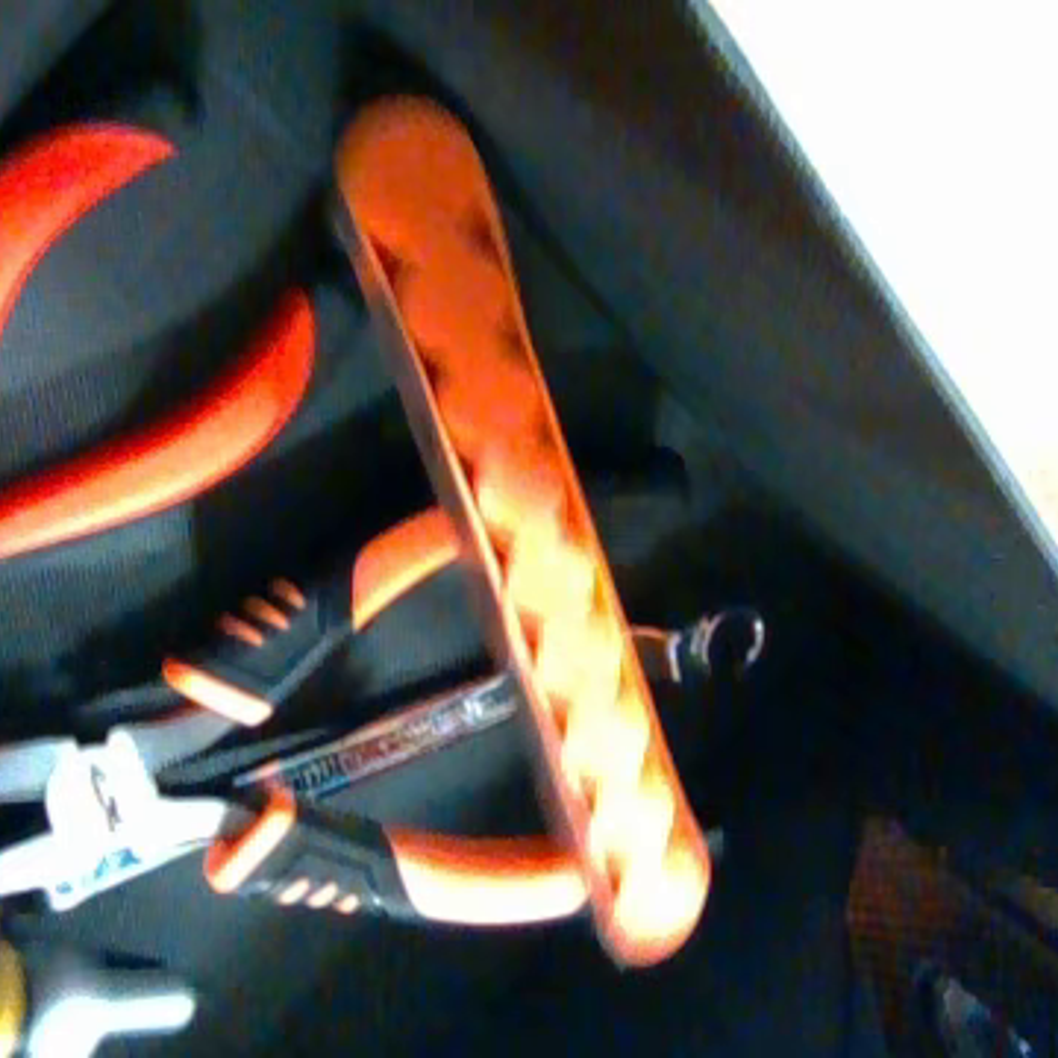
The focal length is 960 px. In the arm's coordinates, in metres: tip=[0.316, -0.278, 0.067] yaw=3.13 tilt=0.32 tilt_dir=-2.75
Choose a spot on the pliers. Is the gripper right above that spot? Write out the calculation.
Pliers: at (163, 465)
Where the gripper would land: (308, 614)
Error right in the image ≈ -0.021 m
Error up in the image ≈ 0.026 m
Image right, in the arm's axes = (cos(yaw), sin(yaw)) = (cos(3.13), sin(3.13)) = (-1.000, 0.012)
Image up, in the arm's axes = (-sin(yaw), cos(yaw)) = (-0.012, -1.000)
Move = error right × image right + error up × image up = -0.021 × (-1.000, 0.012) + 0.026 × (-0.012, -1.000) = (0.021, -0.026) m
Target = tip + move = (0.316, -0.278) + (0.021, -0.026) = (0.337, -0.304) m
Length of the move = √(0.021² + (-0.026)²) = 0.033 m
Lined up (within 0.02 m)? 0.033 ≥ 0.02, so no
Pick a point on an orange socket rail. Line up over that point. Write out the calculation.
Orange socket rail: at (421, 224)
Where the gripper would land: (308, 614)
Error right in the image ≈ 0.014 m
Error up in the image ≈ 0.060 m
Image right, in the arm's axes = (cos(yaw), sin(yaw)) = (cos(3.13), sin(3.13)) = (-1.000, 0.012)
Image up, in the arm's axes = (-sin(yaw), cos(yaw)) = (-0.012, -1.000)
Move = error right × image right + error up × image up = 0.014 × (-1.000, 0.012) + 0.060 × (-0.012, -1.000) = (-0.015, -0.060) m
Target = tip + move = (0.316, -0.278) + (-0.015, -0.060) = (0.301, -0.338) m
Length of the move = √((-0.015)² + (-0.060)²) = 0.062 m
Already lined up (within 0.02 m)? 0.062 ≥ 0.02, so no
